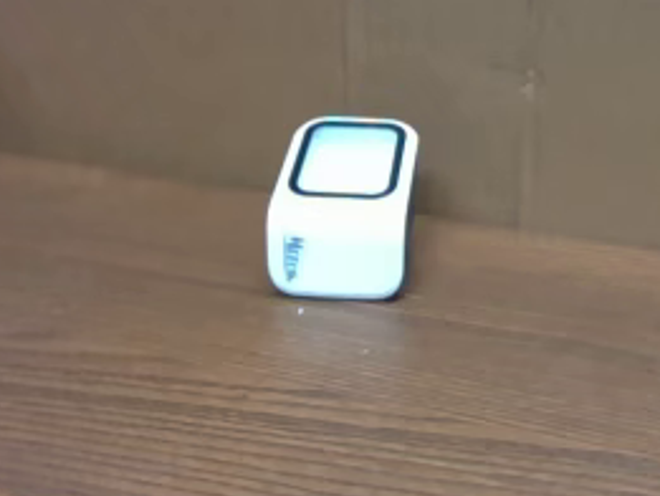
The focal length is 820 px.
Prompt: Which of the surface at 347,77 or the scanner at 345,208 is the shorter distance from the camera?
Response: The scanner at 345,208.

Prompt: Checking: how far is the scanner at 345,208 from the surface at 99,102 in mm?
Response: Around 358 millimeters.

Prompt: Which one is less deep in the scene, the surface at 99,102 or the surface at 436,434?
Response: The surface at 436,434.

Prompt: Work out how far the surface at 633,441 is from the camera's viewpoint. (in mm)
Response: Around 393 millimeters.

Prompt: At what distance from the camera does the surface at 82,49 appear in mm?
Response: Around 780 millimeters.

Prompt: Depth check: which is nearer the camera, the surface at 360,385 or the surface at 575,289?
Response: The surface at 360,385.

